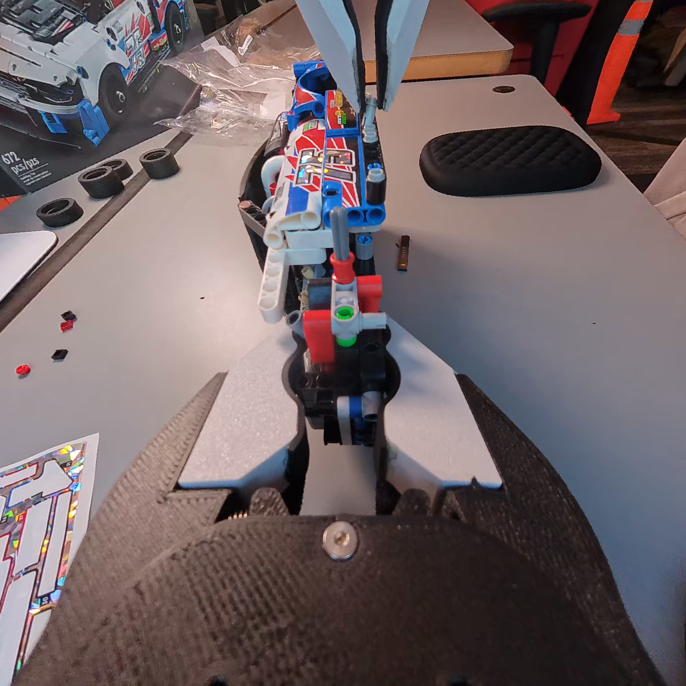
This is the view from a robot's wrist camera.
A string stretched from the small grey pin at (369, 111) to the sticker sheet at (37, 519) would measure 0.269m.
Looking through the camera, the partly built car model at (327, 167) is about 0.123m away.
The z-distance from the camera to the sticker sheet at (37, 519) is 0.159m.
From where the picture was taken, the grey table at (518, 333) is about 0.207m away.
The distance from the camera to the small grey pin at (369, 111) is 0.123m.
